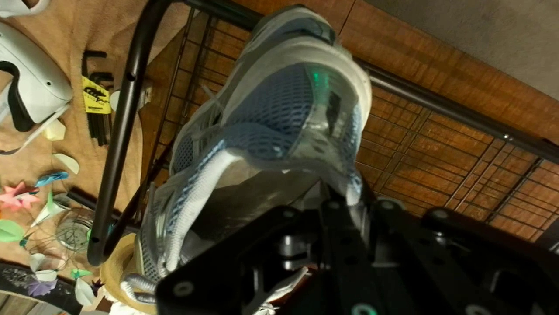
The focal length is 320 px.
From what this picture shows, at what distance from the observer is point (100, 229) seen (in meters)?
0.30

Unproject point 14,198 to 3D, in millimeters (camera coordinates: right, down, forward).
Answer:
(-591, 89, 709)

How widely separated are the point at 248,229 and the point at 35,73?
0.61m

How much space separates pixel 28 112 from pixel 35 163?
6.92 inches

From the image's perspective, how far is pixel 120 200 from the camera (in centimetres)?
74.6

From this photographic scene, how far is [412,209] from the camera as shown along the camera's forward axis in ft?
2.71

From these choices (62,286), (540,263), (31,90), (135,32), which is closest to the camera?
(540,263)

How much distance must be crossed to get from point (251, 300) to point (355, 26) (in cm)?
61.8

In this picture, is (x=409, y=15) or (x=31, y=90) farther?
(x=409, y=15)

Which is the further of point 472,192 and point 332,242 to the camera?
point 472,192

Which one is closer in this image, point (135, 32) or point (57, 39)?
point (135, 32)

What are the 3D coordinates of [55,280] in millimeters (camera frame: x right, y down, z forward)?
(-540, 291, 766)

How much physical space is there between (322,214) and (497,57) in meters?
1.67

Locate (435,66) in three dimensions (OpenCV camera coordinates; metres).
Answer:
(0.316, -0.190, 0.661)

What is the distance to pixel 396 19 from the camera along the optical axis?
2.019 feet

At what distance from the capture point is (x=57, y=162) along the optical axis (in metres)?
0.69

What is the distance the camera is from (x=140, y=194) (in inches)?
18.22

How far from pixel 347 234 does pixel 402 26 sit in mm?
629

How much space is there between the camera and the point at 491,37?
1380mm

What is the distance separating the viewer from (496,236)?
0.350 ft

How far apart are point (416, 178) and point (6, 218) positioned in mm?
963

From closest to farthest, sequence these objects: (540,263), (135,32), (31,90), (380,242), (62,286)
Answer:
(540,263) < (380,242) < (135,32) < (31,90) < (62,286)

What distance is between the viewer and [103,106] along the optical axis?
636mm
